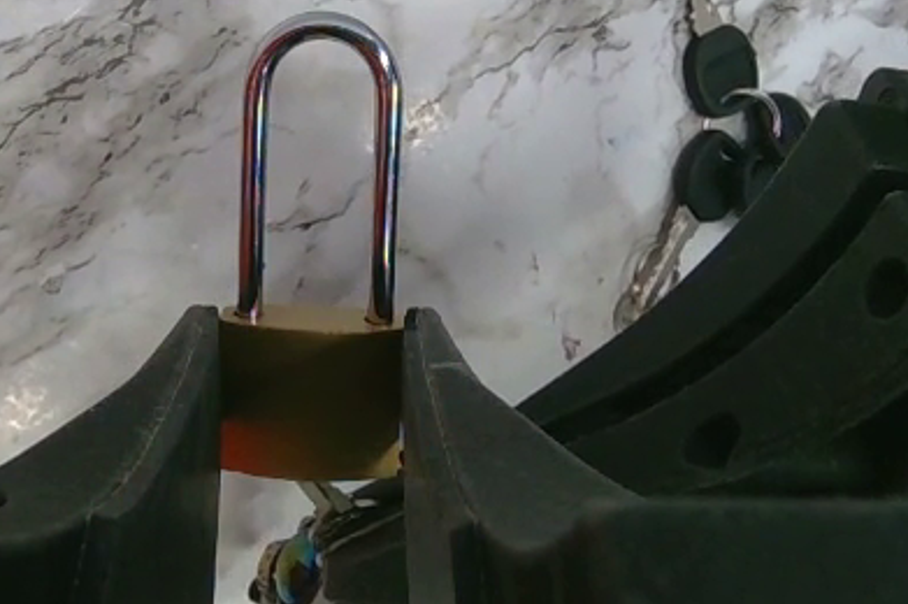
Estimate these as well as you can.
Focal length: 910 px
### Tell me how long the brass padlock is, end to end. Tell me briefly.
About 7.3 centimetres, I think.

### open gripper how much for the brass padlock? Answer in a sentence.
I'd say 2.4 centimetres.

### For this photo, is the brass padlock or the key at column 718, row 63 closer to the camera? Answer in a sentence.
The brass padlock sits closer.

